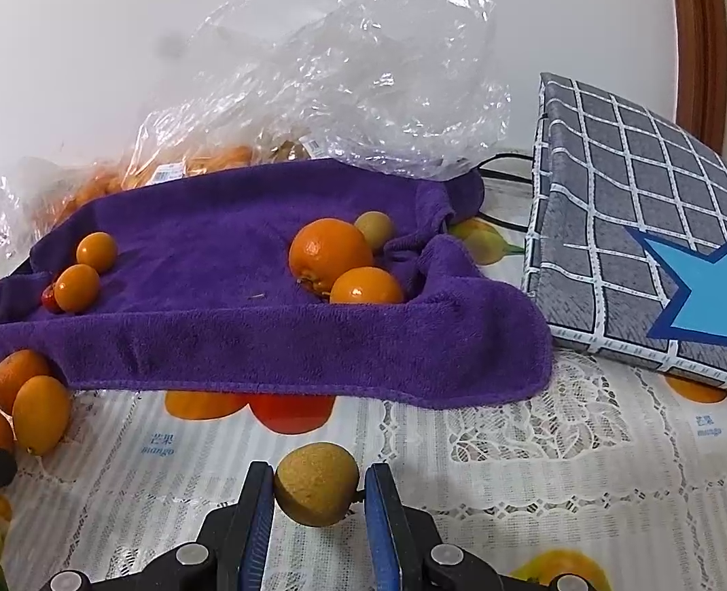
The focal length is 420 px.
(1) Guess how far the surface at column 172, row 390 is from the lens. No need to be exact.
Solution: around 7 inches
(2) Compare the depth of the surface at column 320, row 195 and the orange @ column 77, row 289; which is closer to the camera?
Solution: the orange @ column 77, row 289
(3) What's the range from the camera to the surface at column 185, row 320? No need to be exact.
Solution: around 7 inches
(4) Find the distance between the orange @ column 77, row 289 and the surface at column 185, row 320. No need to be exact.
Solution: around 5 inches
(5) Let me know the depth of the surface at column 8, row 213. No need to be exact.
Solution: around 13 inches
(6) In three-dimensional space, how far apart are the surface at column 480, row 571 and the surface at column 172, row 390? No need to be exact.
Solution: around 7 inches
